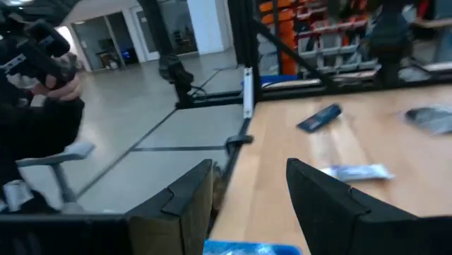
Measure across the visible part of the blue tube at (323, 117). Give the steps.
Actual size ≈ 10.6 cm
Edge pixels: (302, 130), (341, 107)
Size in the image = √((341 − 302)² + (130 − 107)²) = 45 px
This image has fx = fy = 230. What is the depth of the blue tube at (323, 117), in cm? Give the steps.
Depth = focal length × actual size / size in the image = 230 × 10.6 / 45 = 54.2 cm
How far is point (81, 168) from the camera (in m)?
2.301
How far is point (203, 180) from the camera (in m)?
0.080
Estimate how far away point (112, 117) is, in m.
3.562
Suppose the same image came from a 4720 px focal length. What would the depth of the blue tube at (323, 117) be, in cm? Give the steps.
Depth = focal length × actual size / size in the image = 4720 × 10.6 / 45 = 1111.8 cm
